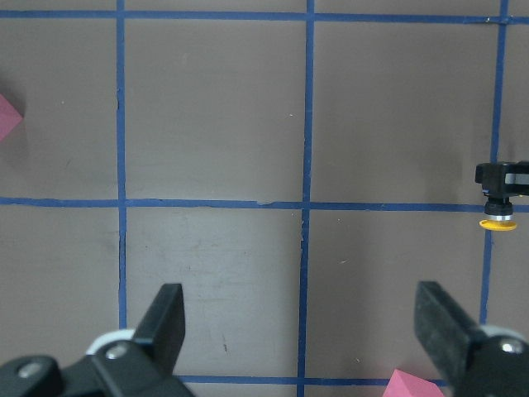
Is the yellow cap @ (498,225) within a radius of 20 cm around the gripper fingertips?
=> no
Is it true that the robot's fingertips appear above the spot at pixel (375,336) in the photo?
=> yes
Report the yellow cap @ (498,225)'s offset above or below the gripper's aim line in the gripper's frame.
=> down 5.5 cm
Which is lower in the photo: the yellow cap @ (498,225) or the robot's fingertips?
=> the robot's fingertips
